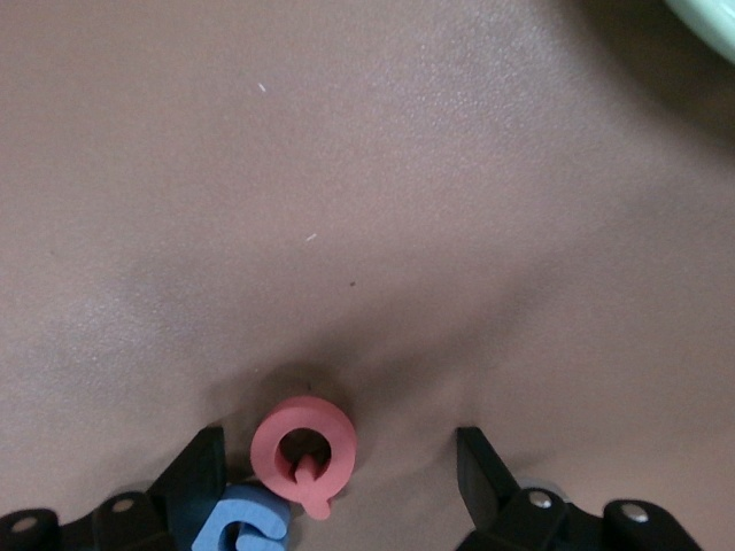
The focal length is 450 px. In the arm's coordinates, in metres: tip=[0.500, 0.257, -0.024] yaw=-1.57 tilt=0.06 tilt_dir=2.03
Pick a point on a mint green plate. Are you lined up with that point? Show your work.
Mint green plate: pixel (705, 22)
Where the gripper would land: (340, 439)
Offset right in the picture ~ 0.089 m
Offset up in the picture ~ 0.124 m
Picture right, in the arm's axes = (cos(yaw), sin(yaw)) = (cos(-1.57), sin(-1.57)) = (0.001, -1.000)
Picture up, in the arm's axes = (-sin(yaw), cos(yaw)) = (1.000, 0.001)
Move = offset right * picture right + offset up * picture up = 0.089 * (0.001, -1.000) + 0.124 * (1.000, 0.001) = (0.124, -0.089) m
Goal = tip + move = (0.500, 0.257) + (0.124, -0.089) = (0.624, 0.168) m
Length of the move = sqrt(0.124**2 + (-0.089)**2) = 0.153 m
Lined up (within 0.02 m)? 0.153 >= 0.02, so no
